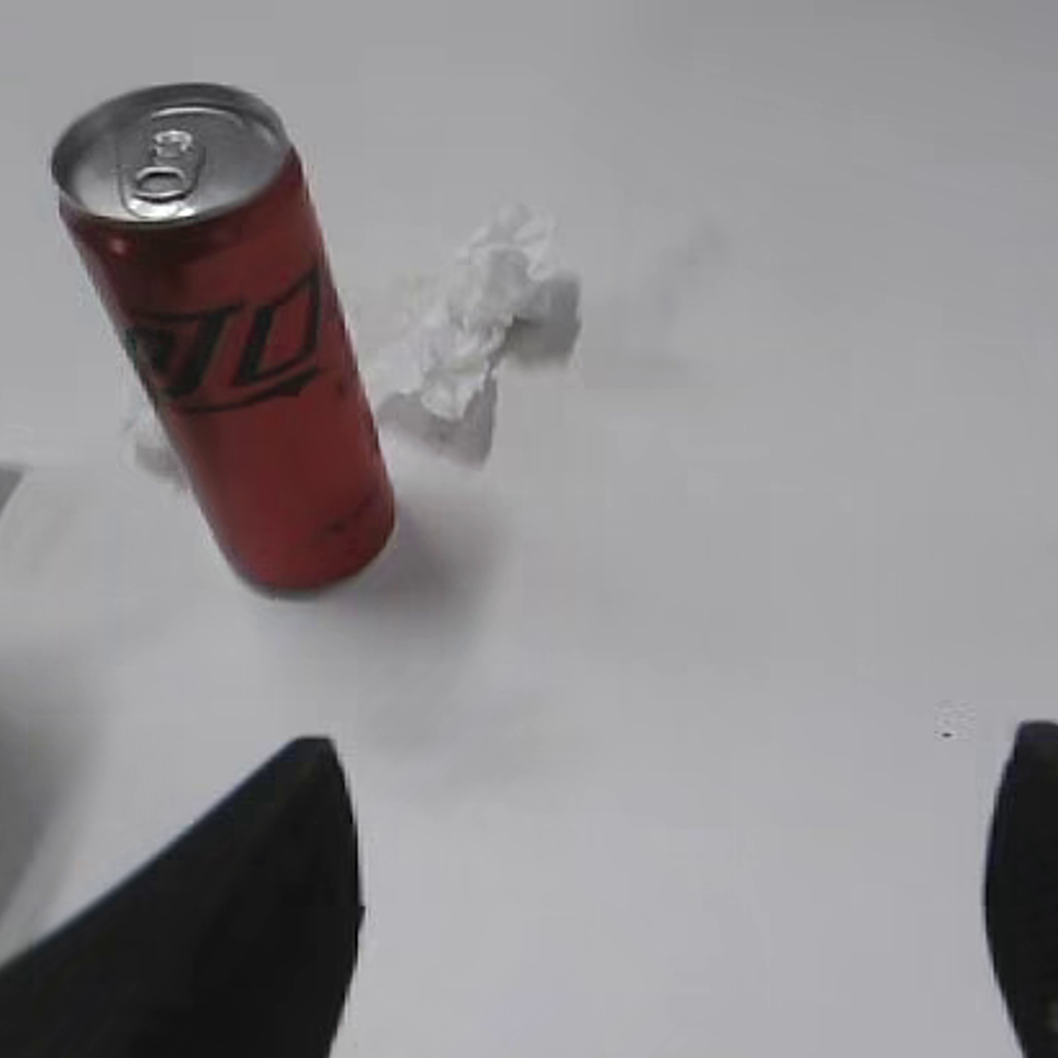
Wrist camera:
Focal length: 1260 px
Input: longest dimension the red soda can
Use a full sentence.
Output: Along its longest axis, the red soda can measures 14.2 cm.
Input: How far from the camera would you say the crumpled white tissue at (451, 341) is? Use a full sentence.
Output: Relative to the camera, the crumpled white tissue at (451, 341) sits at a depth of 43.1 cm.
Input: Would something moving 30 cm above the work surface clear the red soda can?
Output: Yes.
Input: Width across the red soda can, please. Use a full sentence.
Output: The estimated width of the red soda can is 5.2 cm.
